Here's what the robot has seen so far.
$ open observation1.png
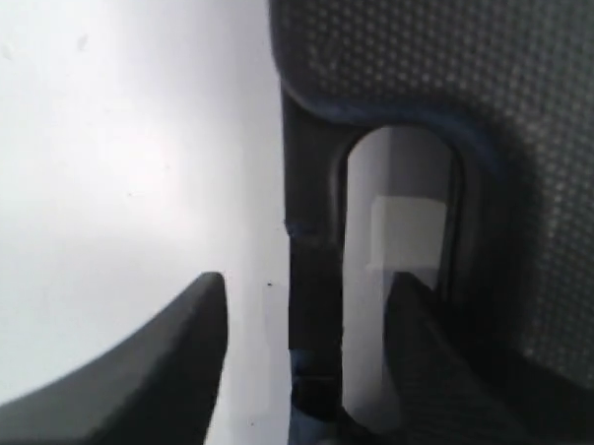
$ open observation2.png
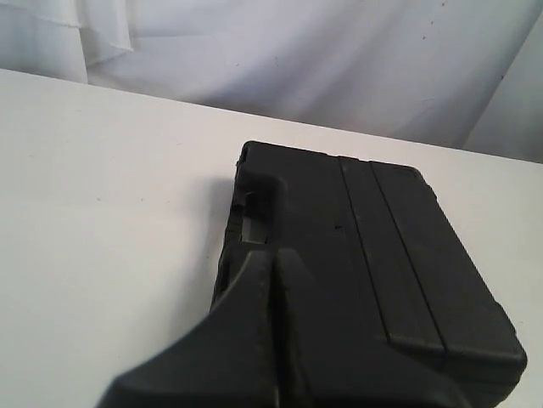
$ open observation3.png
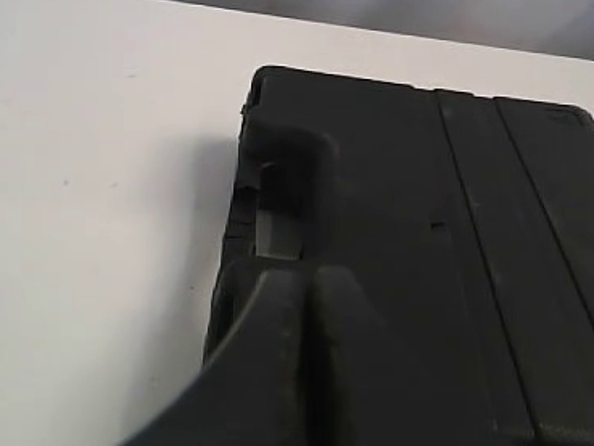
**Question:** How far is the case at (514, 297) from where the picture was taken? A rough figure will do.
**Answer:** 0.33 m.

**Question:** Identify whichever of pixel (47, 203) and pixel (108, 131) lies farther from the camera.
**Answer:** Pixel (108, 131).

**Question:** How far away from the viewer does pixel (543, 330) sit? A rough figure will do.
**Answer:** 0.32 m.

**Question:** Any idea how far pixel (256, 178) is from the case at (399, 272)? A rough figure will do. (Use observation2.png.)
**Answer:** 0.16 m.

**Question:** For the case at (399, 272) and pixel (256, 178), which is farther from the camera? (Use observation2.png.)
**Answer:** Pixel (256, 178).

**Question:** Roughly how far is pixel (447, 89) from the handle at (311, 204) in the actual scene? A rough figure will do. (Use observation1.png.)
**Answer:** 0.04 m.

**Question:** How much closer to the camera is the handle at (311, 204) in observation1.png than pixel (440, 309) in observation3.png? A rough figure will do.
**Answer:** 0.21 m.

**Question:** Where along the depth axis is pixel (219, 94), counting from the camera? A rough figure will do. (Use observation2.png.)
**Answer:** 0.85 m.

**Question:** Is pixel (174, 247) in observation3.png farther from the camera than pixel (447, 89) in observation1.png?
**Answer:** Yes.

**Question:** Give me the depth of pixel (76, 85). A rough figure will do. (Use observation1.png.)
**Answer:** 0.15 m.

